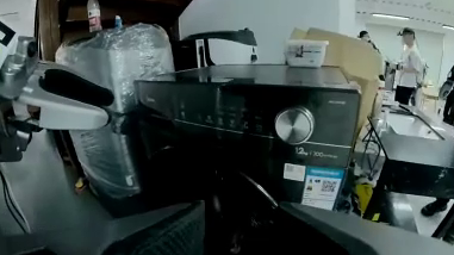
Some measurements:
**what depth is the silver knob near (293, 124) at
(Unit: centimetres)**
about 28.6 centimetres

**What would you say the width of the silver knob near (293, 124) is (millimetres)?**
about 64 millimetres

